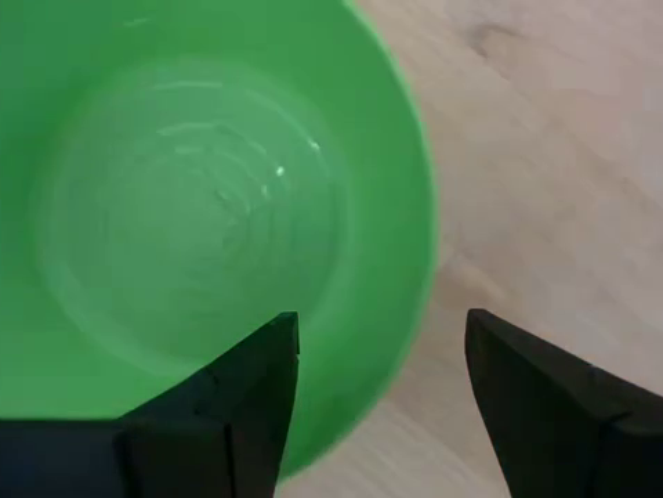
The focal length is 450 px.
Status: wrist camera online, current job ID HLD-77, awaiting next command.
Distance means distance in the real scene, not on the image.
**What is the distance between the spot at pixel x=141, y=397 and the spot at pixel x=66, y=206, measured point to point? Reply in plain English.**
Straight-line distance, the spot at pixel x=141, y=397 to the spot at pixel x=66, y=206: 5.9 cm.

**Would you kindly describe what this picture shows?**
A green bowl sits on a light wood-look surface, with two dark gripper fingers reaching in from the bottom of the view.

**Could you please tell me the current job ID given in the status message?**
HLD-77

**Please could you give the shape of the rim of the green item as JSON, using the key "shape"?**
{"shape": "round"}

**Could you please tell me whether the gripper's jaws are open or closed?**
The gripper's jaws are open, with a gap between them.

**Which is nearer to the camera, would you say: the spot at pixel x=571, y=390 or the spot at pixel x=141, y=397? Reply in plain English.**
Out of the spot at pixel x=571, y=390 and the spot at pixel x=141, y=397, closest to the camera is the spot at pixel x=571, y=390.

